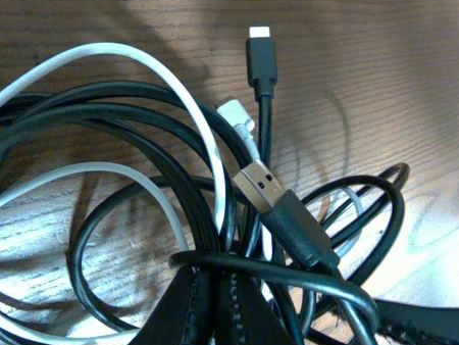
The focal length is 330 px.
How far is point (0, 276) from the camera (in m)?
0.113
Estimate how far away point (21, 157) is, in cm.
11.1
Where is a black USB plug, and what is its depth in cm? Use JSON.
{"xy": [299, 234], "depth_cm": 9.2}
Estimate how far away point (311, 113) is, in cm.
19.0
